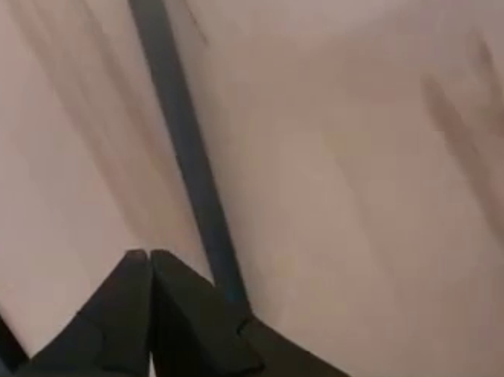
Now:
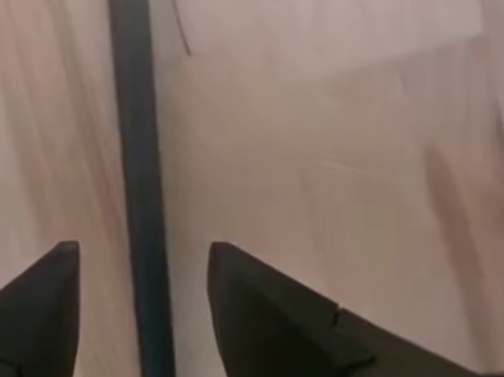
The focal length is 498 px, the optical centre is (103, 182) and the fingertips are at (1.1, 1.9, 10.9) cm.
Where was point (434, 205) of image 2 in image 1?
[438, 125]
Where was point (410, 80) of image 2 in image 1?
[399, 29]
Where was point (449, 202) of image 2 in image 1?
[450, 119]
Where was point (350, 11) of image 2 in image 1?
out of view
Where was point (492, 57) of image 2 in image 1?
out of view
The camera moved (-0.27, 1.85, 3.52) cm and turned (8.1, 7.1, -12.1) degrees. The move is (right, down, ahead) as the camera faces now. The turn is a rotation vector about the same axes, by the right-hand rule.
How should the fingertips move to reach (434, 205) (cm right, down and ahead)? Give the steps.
In image 1: (438, 125)
Lens distortion: small
Without the rotation = (438, 125) rotated by (-8.1, -7.1, 12.1) degrees = (353, 257)
Disparity in x = 353 − 434 = -81 px
Pixels from centre = 353 − 103 = 250 px
Depth = (focal length × move right − pixels from centre × move ahead) / disparity = (498 × (-0.27) − 250 × 3.52) / (-81) = (-134.46 − 880) / (-81) = -1014.46 / (-81) = 12.5 cm
Right of the camera = (x − centre x) × depth / focal length = (434 − 103) × 12.5 / 498 = 8.3 cm
Down from the camera = (y − centre y) × depth / focal length = (205 − 182) × 12.5 / 498 = 0.6 cm
Offset = (right, down, depth) − fingertips = (8.3, 0.6, 12.5) − (1.1, 1.9, 10.9) = (7.2, -1.3, 1.6) cm
Between the fingers? no
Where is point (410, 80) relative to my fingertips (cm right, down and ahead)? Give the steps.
In image 1: (399, 29)
Lens distortion: small
Without the rotation = (399, 29) rotated by (-8.1, -7.1, 12.1) degrees = (331, 163)
Disparity in y = 163 − 80 = 83 px
Pixels from centre = 163 − 182 = -19 px
Depth = (focal length × move down − pixels from centre × move ahead) / disparity = (498 × 1.85 − (-19) × 3.52) / 83 = (921.3 − (-66.88)) / 83 = 988.18 / 83 = 11.9 cm
Right of the camera = (x − centre x) × depth / focal length = (410 − 103) × 11.9 / 498 = 7.3 cm
Down from the camera = (y − centre y) × depth / focal length = (80 − 182) × 11.9 / 498 = -2.4 cm
Offset = (right, down, depth) − fingertips = (7.3, -2.4, 11.9) − (1.1, 1.9, 10.9) = (6.2, -4.3, 1.0) cm
Between the fingers? no
